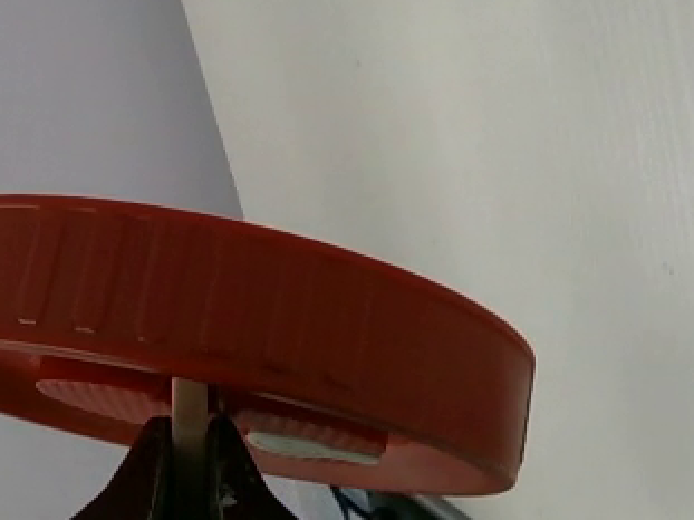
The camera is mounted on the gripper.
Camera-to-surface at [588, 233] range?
38.2 cm

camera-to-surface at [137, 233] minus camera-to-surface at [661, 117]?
-21.7 cm

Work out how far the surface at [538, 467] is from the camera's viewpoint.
48.5 cm

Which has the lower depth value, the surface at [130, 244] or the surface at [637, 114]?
the surface at [130, 244]

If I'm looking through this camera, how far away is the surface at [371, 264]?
11.6 cm

